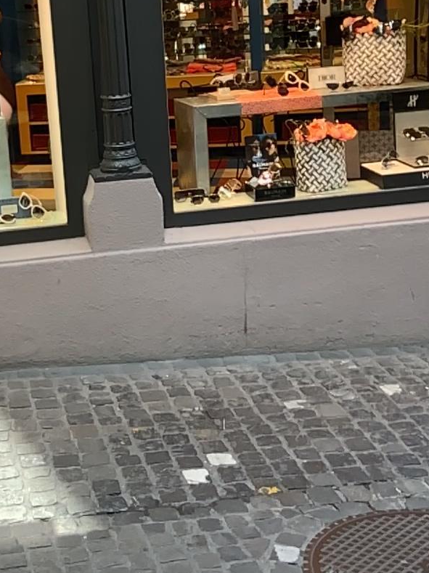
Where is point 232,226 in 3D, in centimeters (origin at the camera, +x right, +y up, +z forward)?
(7, 25, 489)

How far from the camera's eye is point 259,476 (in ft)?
12.8

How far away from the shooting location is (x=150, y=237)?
4.75 m

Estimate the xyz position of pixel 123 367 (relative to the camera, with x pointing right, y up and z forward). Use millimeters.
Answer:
(-373, -331, 4805)

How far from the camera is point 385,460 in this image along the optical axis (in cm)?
402

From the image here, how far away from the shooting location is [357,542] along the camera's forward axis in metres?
3.44

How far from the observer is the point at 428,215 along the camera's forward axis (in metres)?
4.98

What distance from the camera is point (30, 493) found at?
12.3 feet

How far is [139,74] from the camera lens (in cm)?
457

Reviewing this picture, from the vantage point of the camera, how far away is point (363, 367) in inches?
190

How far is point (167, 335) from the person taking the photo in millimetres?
4891
